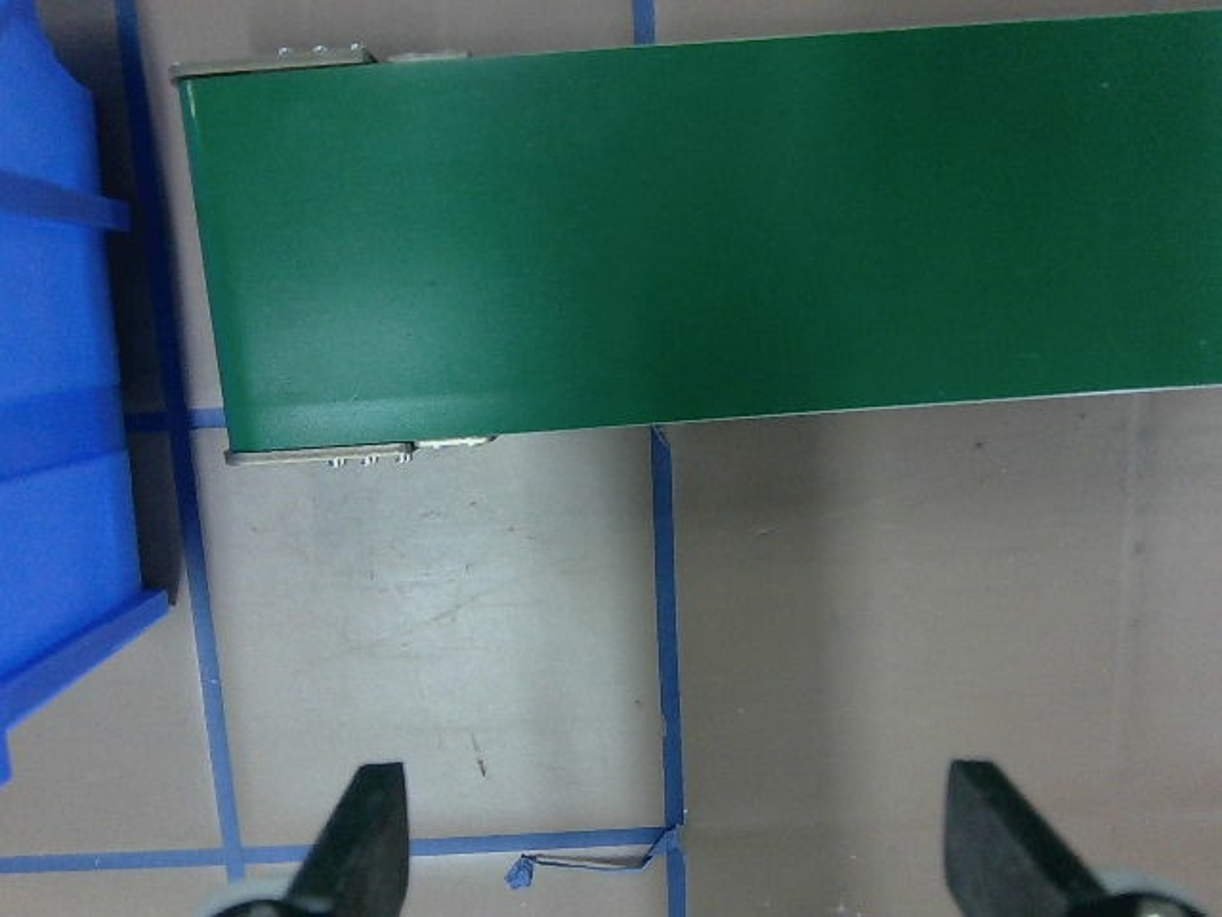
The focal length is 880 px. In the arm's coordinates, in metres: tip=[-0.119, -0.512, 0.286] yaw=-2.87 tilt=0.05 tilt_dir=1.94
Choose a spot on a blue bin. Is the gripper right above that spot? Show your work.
Blue bin: at (73, 600)
Where the gripper would land: (638, 486)
Offset right in the image ≈ -0.246 m
Offset up in the image ≈ -0.035 m
Image right, in the arm's axes = (cos(yaw), sin(yaw)) = (cos(-2.87), sin(-2.87)) = (-0.963, -0.268)
Image up, in the arm's axes = (-sin(yaw), cos(yaw)) = (0.268, -0.963)
Move = offset right × image right + offset up × image up = -0.246 × (-0.963, -0.268) + (-0.035) × (0.268, -0.963) = (0.228, 0.100) m
Goal = tip + move = (-0.119, -0.512) + (0.228, 0.100) = (0.109, -0.412) m
Length of the move = √(0.228² + 0.100²) = 0.249 m
Lined up (within 0.02 m)? 0.249 ≥ 0.02, so no
